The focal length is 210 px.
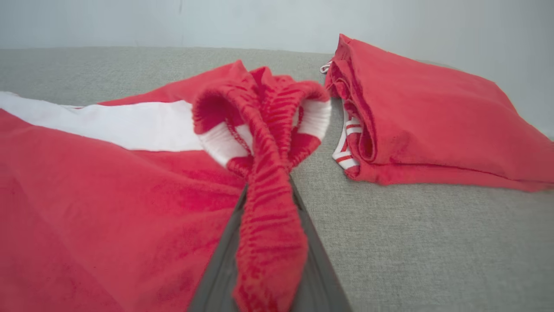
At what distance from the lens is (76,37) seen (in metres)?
0.444

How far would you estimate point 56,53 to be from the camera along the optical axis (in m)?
0.289

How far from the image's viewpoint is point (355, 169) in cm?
15.9

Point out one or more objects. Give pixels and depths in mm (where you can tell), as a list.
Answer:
- folded red clothing (423, 125): 158 mm
- gathered elastic band (268, 217)

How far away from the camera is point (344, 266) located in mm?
130

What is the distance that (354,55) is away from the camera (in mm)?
203

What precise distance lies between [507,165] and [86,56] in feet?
1.627

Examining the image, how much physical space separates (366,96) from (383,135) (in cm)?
4.0

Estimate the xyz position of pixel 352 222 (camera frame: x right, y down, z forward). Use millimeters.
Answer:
(52, 35, 145)

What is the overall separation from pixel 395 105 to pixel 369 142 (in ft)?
0.126

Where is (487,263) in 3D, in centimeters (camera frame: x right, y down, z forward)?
(14.2, 6.2, 13.4)

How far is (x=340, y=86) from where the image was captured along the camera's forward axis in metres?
0.196

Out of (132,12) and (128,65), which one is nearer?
(128,65)

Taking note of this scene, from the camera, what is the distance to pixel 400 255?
0.442ft

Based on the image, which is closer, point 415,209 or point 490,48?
point 415,209

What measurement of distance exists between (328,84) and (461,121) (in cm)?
12.6

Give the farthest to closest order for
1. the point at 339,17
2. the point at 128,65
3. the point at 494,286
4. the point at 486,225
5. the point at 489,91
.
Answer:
the point at 339,17
the point at 128,65
the point at 489,91
the point at 486,225
the point at 494,286

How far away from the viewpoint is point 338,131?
0.193m
